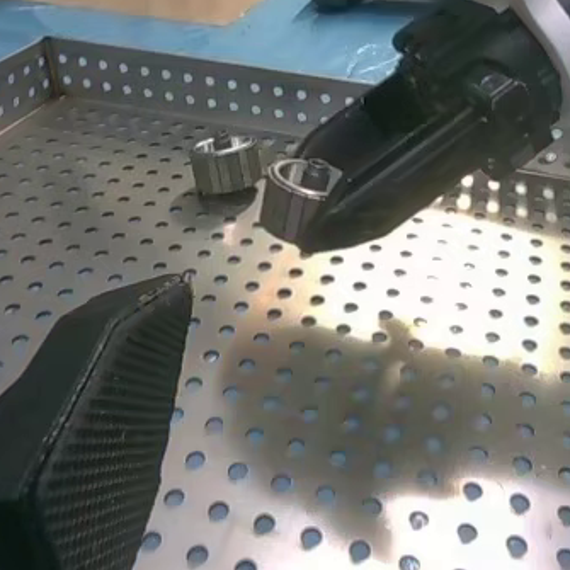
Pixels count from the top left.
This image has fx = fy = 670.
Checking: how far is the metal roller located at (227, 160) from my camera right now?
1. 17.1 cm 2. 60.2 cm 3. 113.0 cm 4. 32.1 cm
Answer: 4
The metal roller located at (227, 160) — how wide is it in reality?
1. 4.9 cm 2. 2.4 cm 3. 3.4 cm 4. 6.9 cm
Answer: 3
